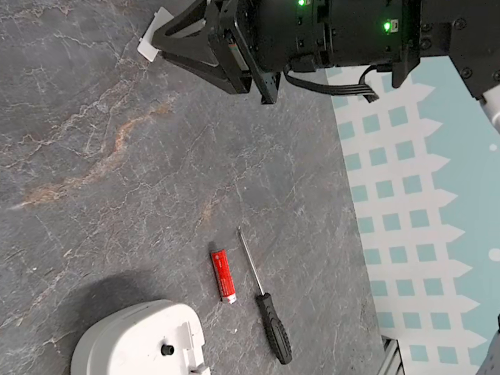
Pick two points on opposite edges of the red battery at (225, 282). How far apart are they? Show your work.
Real size ≈ 4.7 cm
Edge pixels: (217, 250), (230, 302)
Size in pixels = √((230 − 217)² + (302 − 250)²) = 54 px
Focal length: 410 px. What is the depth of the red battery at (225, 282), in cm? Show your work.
Distance from the camera = focal length × real size / size in pixels = 410 × 4.7 / 54 = 35.7 cm
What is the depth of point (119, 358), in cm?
24.2
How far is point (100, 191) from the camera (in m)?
0.298
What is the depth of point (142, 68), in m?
0.356
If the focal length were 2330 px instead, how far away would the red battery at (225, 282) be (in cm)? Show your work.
Distance from the camera = focal length × real size / size in pixels = 2330 × 4.7 / 54 = 202.8 cm
